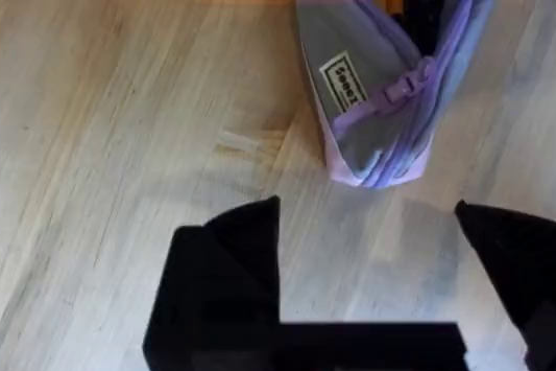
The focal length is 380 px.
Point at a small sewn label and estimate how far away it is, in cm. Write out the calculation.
Pixel: (339, 73)
Edges: (332, 58), (353, 103)
Size in pixels = √((353 - 332)² + (103 - 58)²) = 50 px
Real size ≈ 3.3 cm
Depth = focal length · real size / size in pixels = 380 · 3.3 / 50 = 25.1 cm
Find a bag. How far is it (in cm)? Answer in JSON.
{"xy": [385, 87], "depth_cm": 22.1}
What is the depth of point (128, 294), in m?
0.277
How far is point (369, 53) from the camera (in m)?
0.229
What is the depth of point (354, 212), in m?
0.285
